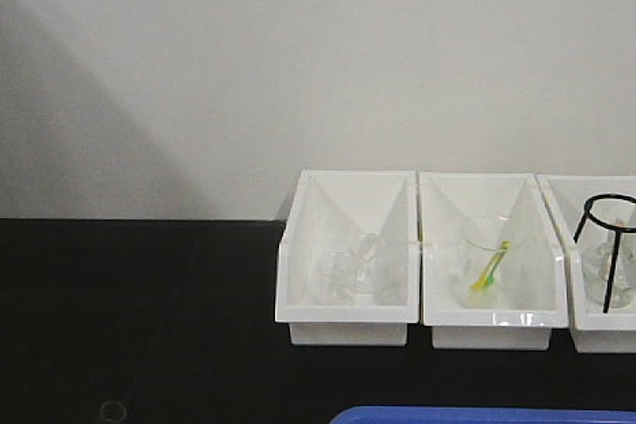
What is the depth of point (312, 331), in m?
0.75
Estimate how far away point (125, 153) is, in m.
0.97
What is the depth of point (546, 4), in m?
0.86
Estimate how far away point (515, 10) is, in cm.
87.0
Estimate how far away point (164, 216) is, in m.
1.00
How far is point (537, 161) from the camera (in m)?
0.95
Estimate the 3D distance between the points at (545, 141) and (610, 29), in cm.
17.3
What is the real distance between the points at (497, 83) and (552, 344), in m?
0.35
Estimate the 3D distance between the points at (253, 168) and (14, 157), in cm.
34.6
